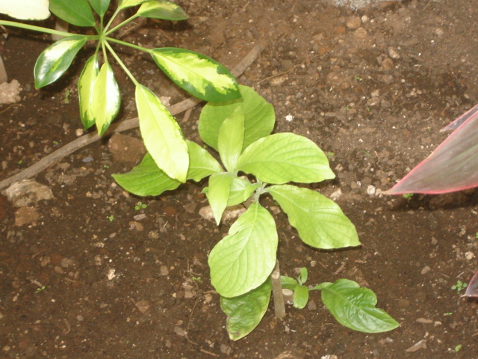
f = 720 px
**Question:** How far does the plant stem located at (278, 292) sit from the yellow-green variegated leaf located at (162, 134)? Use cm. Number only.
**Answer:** 25.5

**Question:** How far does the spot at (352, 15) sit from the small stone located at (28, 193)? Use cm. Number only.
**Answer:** 50.6

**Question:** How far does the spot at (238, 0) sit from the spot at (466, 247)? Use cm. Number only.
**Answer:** 46.3

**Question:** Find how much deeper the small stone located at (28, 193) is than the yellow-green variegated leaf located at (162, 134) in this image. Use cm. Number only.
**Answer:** 23.1

